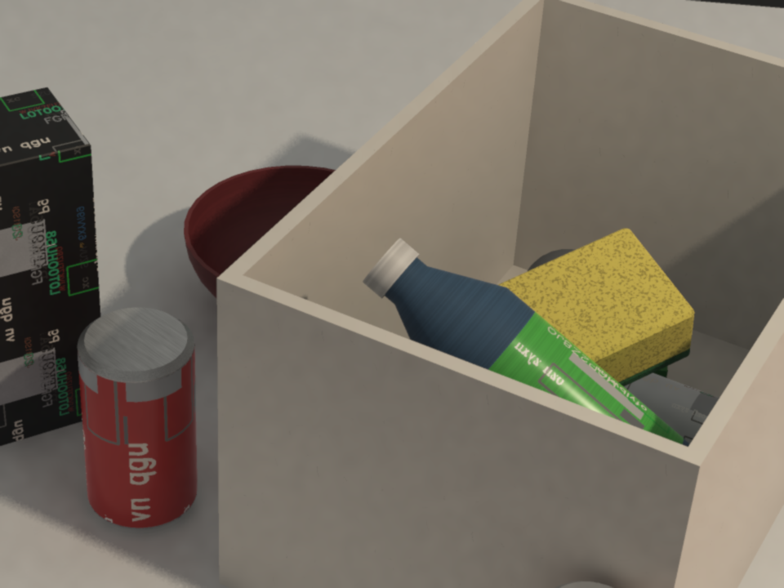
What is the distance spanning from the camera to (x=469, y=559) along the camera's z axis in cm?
91.7

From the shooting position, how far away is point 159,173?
136.9cm

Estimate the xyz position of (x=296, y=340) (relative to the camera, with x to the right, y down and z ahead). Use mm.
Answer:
(-48, 23, 896)

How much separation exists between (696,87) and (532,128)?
128 millimetres

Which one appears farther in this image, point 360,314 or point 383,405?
point 360,314

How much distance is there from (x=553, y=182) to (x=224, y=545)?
0.375 metres

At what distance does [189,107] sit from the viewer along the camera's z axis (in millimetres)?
1447

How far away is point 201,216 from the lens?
1.247 m

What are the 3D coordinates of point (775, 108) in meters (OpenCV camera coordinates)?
(0.240, -0.116, 1.122)

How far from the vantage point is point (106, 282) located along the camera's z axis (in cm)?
125.6

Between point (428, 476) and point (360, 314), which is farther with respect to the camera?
point (360, 314)

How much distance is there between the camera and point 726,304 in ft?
3.997

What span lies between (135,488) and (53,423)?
0.368ft

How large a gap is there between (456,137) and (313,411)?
258mm

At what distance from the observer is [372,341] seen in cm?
87.0

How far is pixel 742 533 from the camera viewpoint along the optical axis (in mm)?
998
